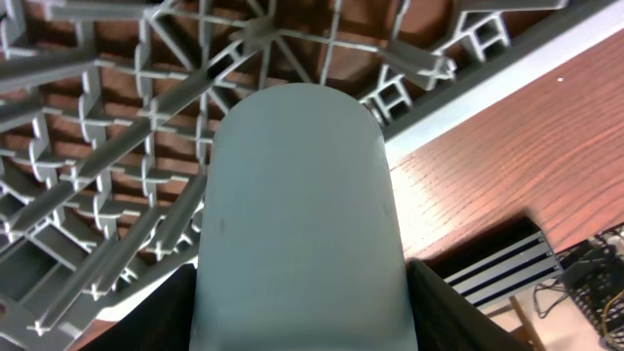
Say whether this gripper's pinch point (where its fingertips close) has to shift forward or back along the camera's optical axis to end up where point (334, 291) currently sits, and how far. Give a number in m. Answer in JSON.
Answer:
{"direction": "back", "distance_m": 0.024}

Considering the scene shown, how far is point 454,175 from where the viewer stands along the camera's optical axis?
0.256 m

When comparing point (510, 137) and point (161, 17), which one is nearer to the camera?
point (161, 17)

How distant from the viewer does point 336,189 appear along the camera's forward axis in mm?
82

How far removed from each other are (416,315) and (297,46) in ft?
0.547

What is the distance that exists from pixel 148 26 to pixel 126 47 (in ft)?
0.078

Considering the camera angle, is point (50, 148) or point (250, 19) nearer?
point (250, 19)

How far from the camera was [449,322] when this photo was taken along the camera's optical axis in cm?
7.1

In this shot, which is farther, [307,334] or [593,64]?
[593,64]

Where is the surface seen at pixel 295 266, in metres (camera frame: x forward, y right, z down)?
(0.072, -0.003, 0.021)

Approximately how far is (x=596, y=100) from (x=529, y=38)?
0.088 metres

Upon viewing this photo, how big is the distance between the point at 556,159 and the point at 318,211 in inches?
10.26

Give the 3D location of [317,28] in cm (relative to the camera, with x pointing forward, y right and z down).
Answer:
(19.6, 0.5, -9.0)

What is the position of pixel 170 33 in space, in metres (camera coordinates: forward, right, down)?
(0.191, -0.084, -0.085)

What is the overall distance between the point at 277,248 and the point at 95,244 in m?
0.257

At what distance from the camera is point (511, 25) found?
0.198 metres

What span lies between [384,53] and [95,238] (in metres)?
0.269

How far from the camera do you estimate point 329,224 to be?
0.253 ft

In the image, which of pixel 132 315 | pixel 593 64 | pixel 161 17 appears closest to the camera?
pixel 132 315

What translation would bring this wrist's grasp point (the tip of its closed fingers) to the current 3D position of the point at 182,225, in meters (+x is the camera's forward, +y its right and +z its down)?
(0.092, -0.074, -0.004)

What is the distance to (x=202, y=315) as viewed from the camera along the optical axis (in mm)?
77

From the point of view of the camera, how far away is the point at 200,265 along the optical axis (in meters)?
0.085

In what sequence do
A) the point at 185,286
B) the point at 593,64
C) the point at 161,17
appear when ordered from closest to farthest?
the point at 185,286 → the point at 161,17 → the point at 593,64

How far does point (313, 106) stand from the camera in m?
0.094

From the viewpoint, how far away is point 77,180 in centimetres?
14.6

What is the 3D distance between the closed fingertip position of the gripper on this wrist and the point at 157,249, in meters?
0.106

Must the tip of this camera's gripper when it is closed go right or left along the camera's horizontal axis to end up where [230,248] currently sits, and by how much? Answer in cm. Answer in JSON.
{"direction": "left", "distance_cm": 1.9}
